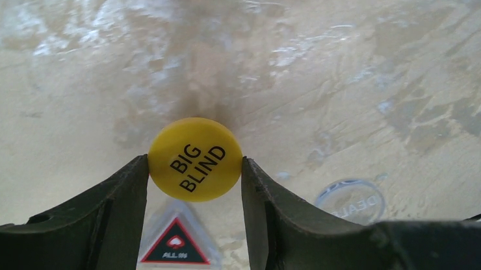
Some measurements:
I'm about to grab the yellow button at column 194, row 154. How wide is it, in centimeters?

Looks like 4.8 cm.

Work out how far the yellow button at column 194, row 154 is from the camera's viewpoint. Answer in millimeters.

Approximately 141 mm.

